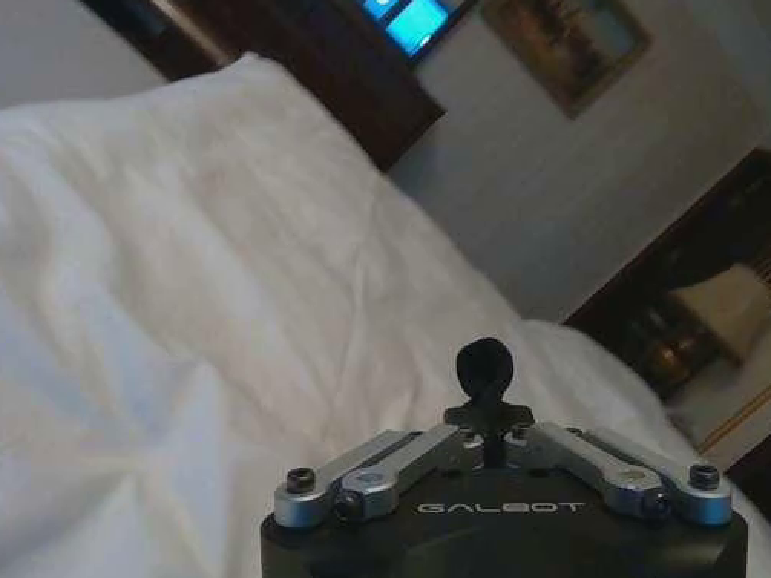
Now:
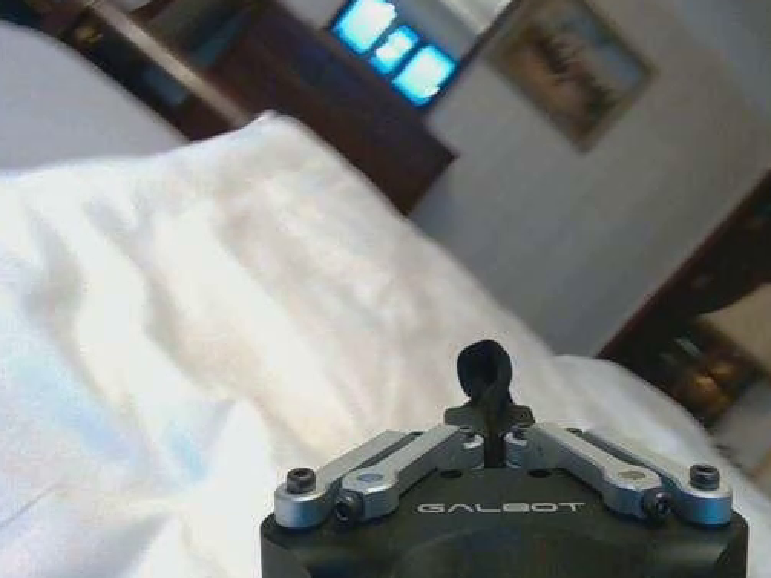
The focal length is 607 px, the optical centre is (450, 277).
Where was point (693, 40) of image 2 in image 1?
[691, 12]
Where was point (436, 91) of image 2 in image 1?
[427, 41]
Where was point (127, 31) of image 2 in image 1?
out of view
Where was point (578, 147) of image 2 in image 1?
[567, 112]
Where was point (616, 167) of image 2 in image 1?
[602, 136]
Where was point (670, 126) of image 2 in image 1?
[659, 99]
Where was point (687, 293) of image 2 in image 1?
[659, 267]
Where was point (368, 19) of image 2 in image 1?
out of view
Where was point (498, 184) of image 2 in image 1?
[483, 144]
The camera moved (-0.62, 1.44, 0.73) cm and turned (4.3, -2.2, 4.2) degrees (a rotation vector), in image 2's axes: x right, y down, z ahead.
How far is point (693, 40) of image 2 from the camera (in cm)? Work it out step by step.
Match in image 1: (691, 12)
Lens distortion: small
With the camera's turn undone = (691, 12) rotated by (-4.3, 2.2, -4.2) degrees = (692, 44)
Disparity in y = 44 - 40 = 4 px, too small to triangulate
Depth by eye ≈ 342.7 cm
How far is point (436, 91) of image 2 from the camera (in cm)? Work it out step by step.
Match in image 1: (427, 41)
Lens distortion: small
With the camera's turn undone = (427, 41) rotated by (-4.3, 2.2, -4.2) degrees = (435, 94)
Disparity in y = 94 - 91 = 3 px, too small to triangulate
Depth by eye ≈ 331.1 cm
